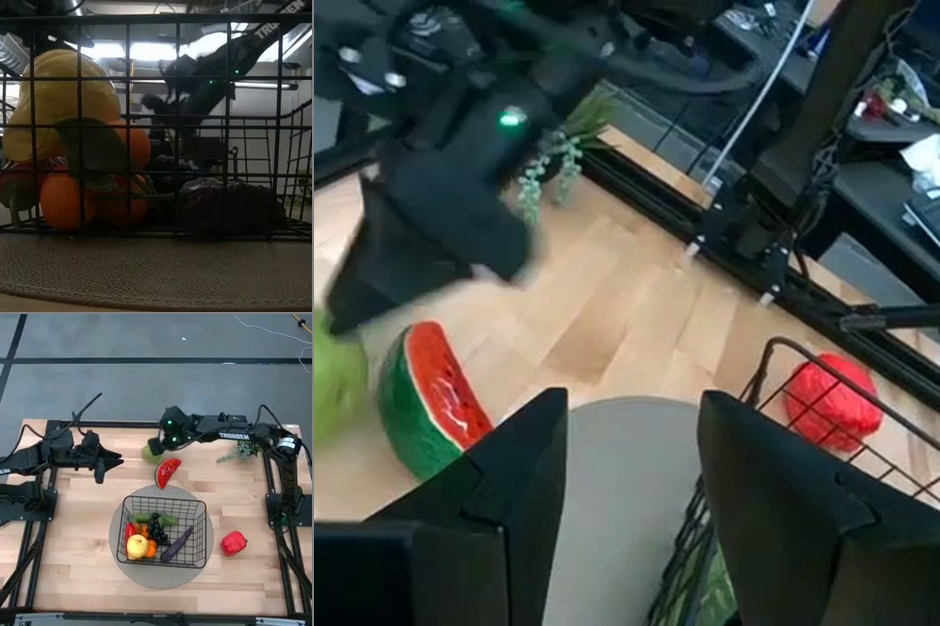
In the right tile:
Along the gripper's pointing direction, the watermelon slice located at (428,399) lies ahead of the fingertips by 214 millimeters.
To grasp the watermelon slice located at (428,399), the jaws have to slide left.
